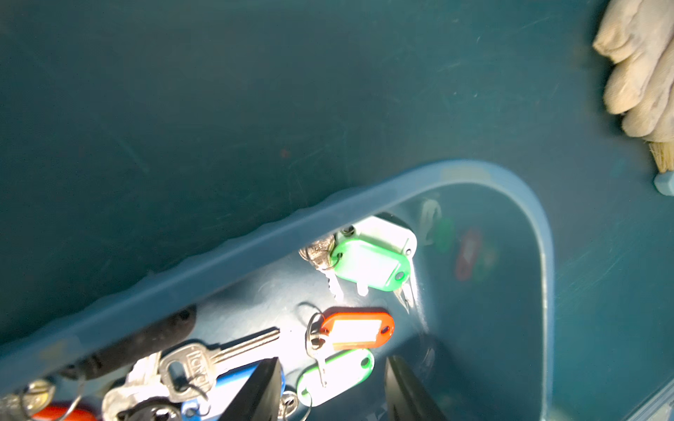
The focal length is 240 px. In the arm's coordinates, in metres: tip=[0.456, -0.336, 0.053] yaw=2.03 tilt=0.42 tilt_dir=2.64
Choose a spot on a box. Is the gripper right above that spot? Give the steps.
Box: pixel (543, 255)
Spot straight below the gripper: (311, 306)
Gap right in the picture ≈ 0.062 m
Gap up in the picture ≈ 0.043 m
Picture right, in the arm's axes = (cos(yaw), sin(yaw)) = (cos(2.03), sin(2.03)) = (-0.443, 0.896)
Picture up, in the arm's axes = (-sin(yaw), cos(yaw)) = (-0.896, -0.443)
Move = gap right × picture right + gap up × picture up = 0.062 × (-0.443, 0.896) + 0.043 × (-0.896, -0.443) = (-0.066, 0.037) m
Target = tip + move = (0.456, -0.336) + (-0.066, 0.037) = (0.390, -0.299) m
Distance to move = √((-0.066)² + 0.037²) = 0.076 m
Lined up (within 0.02 m)? 0.076 ≥ 0.02, so no
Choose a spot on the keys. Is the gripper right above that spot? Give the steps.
Keys: pixel (355, 330)
Spot straight below the gripper: (311, 306)
Gap right in the picture ≈ 0.025 m
Gap up in the picture ≈ -0.019 m
Picture right, in the arm's axes = (cos(yaw), sin(yaw)) = (cos(2.03), sin(2.03)) = (-0.443, 0.896)
Picture up, in the arm's axes = (-sin(yaw), cos(yaw)) = (-0.896, -0.443)
Move = gap right × picture right + gap up × picture up = 0.025 × (-0.443, 0.896) + (-0.019) × (-0.896, -0.443) = (0.006, 0.031) m
Target = tip + move = (0.456, -0.336) + (0.006, 0.031) = (0.462, -0.305) m
Distance to move = √(0.006² + 0.031²) = 0.032 m
Lined up (within 0.02 m)? 0.032 ≥ 0.02, so no
